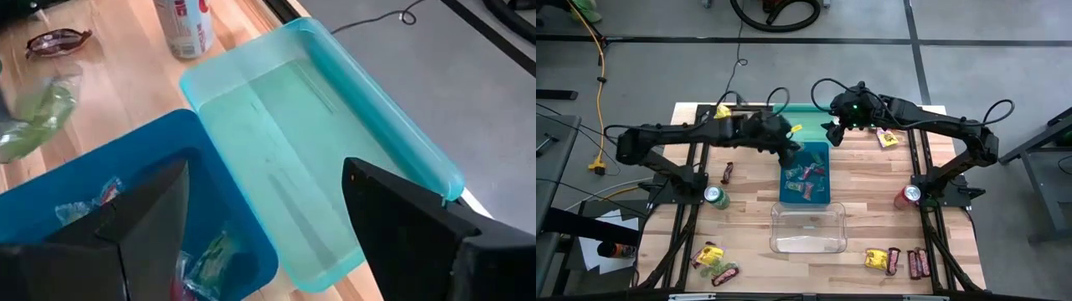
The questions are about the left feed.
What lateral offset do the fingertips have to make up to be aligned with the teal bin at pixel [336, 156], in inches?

right 4.1 in

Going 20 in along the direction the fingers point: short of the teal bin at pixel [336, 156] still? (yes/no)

no

